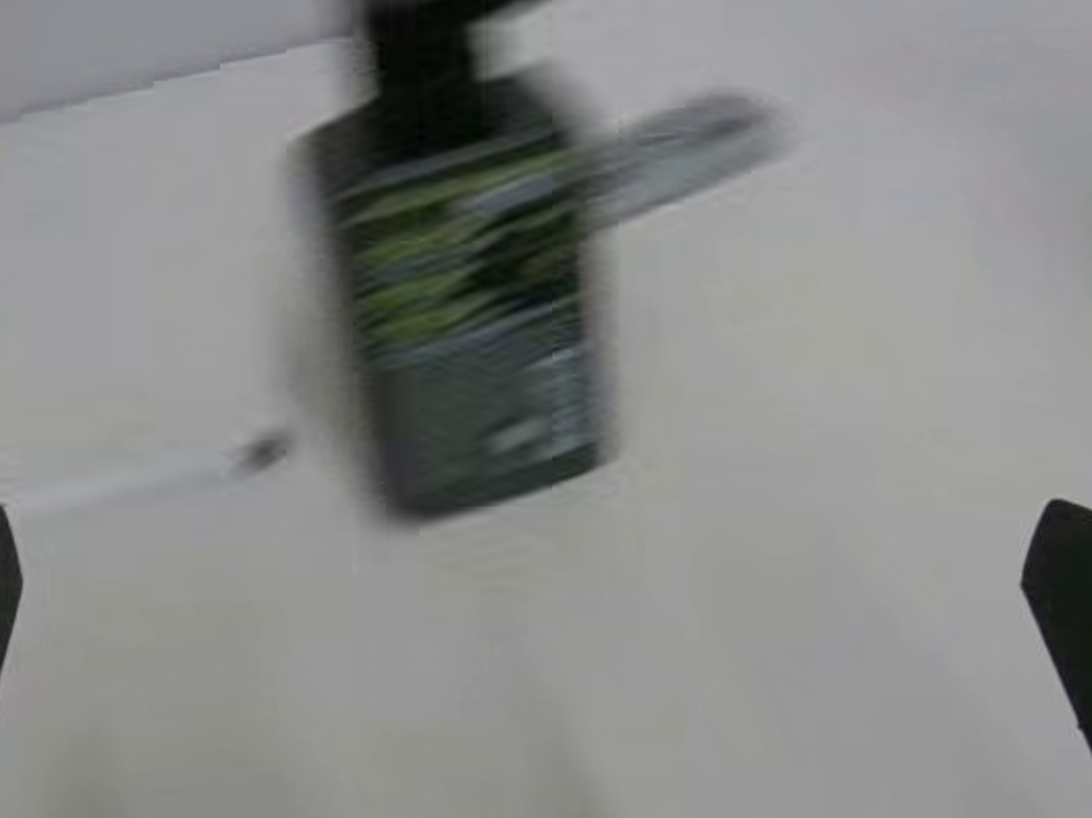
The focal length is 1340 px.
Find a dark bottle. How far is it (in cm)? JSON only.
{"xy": [443, 167], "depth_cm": 28.5}
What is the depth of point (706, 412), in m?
0.38
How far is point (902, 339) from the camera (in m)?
0.39
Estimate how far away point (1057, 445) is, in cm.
34.5
